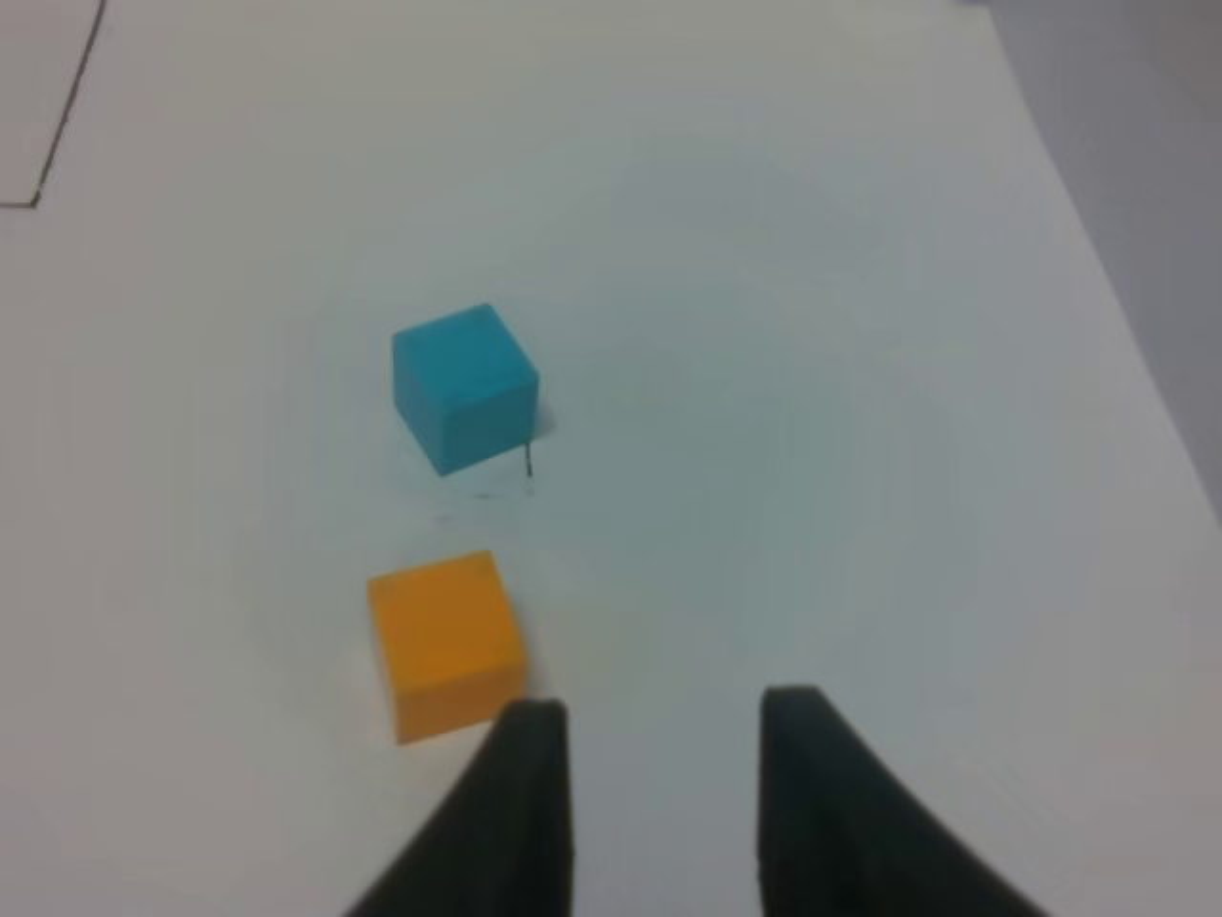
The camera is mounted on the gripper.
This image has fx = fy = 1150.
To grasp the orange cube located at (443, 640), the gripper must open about 1.7 inches.
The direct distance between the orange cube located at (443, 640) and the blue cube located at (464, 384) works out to 4.0 inches.
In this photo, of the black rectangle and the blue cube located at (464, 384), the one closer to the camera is the blue cube.
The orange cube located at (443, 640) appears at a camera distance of 13.9 inches.
